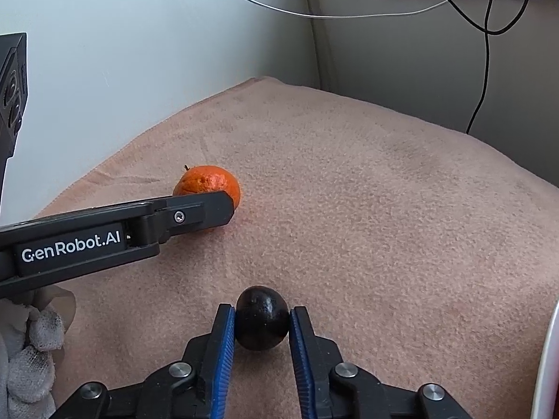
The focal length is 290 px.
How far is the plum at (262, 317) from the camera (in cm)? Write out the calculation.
Real size ~ 2.8 cm
Edges: (262, 286), (262, 351)
Apparent size = 351 - 286 = 65 px
Depth = focal length * real size / apparent size = 290 * 2.8 / 65 = 12.5 cm
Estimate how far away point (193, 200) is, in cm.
14.2
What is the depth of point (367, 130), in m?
0.225
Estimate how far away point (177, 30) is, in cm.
25.1
